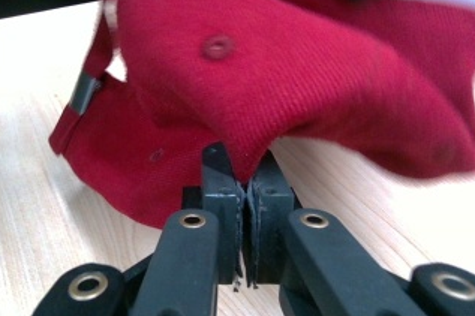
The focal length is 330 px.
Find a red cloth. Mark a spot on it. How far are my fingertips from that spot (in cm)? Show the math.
Where the fingertips would meet: pixel (230, 173), depth ≈ 11.2 cm
Red cloth: pixel (265, 60), depth ≈ 8.2 cm
Forward = object depth - fingertip depth = 8.2 - 11.2 = -3.0 cm
Right of the fingertips ≈ 0.7 cm
Down from the fingertips ≈ -3.1 cm
Straight-line distance = √(forward² + right² + down²) = √((-3.0)² + 0.7² + (-3.1)²) = 4.4 cm
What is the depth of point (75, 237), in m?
0.187
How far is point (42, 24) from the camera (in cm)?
35.5
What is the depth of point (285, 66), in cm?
8.0
